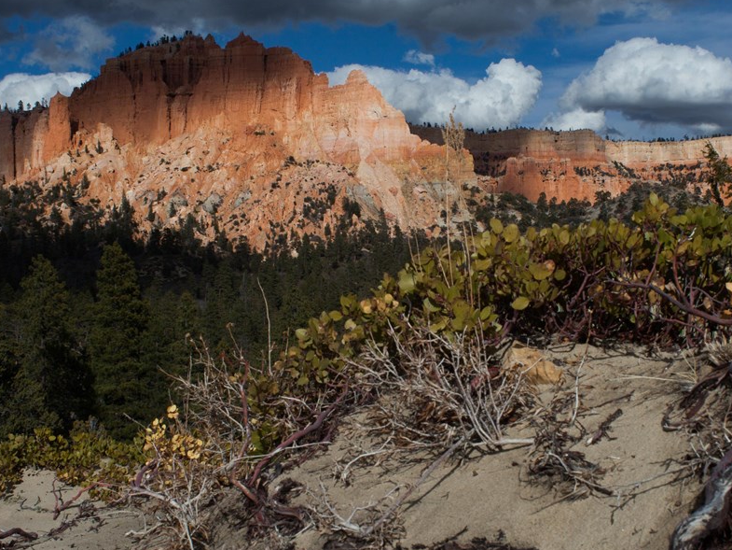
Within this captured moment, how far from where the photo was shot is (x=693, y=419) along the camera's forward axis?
10.8 feet

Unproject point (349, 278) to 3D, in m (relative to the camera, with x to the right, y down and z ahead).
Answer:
(-1.16, 0.36, 60.06)

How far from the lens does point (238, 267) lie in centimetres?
7929

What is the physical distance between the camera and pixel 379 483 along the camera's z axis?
3.97 m

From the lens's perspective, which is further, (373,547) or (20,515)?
(20,515)

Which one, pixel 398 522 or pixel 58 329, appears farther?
pixel 58 329

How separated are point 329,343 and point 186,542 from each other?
1.62 metres

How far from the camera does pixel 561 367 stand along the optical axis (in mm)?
4343

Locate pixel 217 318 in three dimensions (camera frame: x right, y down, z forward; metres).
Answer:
(-7.17, 2.21, 39.42)

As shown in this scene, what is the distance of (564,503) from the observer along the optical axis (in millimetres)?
3153

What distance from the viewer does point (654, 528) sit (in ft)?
9.00

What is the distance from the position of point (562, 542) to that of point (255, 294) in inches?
2181

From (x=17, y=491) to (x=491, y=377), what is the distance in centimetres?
460

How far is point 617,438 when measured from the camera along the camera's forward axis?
3446mm

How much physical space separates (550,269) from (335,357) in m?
1.47

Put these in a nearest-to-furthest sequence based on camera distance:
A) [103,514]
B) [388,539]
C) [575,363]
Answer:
[388,539] < [575,363] < [103,514]

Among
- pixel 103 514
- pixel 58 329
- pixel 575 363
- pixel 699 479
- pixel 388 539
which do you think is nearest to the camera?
pixel 699 479

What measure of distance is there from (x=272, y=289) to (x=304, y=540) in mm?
54016

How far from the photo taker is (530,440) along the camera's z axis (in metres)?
3.61

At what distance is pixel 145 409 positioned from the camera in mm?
25268

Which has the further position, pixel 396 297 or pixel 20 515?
pixel 20 515

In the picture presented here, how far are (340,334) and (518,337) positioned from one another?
1302mm

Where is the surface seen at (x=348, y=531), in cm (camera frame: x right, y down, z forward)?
(-7, 114, 348)
